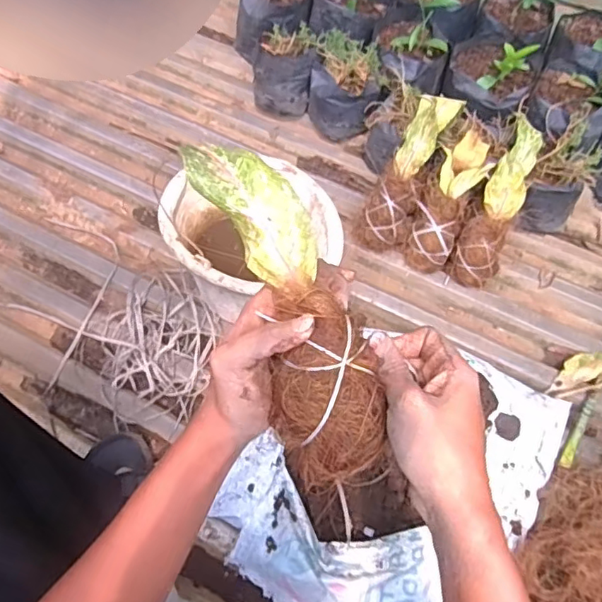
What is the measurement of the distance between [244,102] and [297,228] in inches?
32.51

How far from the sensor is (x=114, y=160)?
40.22 inches

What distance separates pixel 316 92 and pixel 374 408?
0.768 meters

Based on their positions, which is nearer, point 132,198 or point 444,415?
point 444,415

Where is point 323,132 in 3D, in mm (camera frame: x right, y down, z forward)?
(43, -324, 1055)

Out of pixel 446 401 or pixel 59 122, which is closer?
pixel 446 401

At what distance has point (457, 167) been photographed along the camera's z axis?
33.99 inches

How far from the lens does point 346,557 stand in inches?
26.32

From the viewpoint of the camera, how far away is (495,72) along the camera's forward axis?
96.3cm

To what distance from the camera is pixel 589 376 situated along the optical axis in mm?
835

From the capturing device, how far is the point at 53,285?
2.911ft

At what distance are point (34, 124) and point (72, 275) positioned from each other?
0.353 metres

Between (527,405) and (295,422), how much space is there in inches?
19.10

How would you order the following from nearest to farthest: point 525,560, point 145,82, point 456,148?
point 525,560 < point 456,148 < point 145,82

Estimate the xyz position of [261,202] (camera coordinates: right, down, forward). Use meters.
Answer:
(-0.027, -0.066, 0.371)

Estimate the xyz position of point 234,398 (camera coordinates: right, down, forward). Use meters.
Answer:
(-0.043, 0.064, 0.372)

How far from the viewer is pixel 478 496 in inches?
13.67

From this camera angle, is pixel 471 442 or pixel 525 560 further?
pixel 525 560

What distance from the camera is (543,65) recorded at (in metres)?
0.971

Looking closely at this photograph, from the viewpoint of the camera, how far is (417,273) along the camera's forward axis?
0.923m

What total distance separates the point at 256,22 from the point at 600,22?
650 mm

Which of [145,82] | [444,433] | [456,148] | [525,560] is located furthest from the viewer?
[145,82]

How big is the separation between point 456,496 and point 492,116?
0.789 m
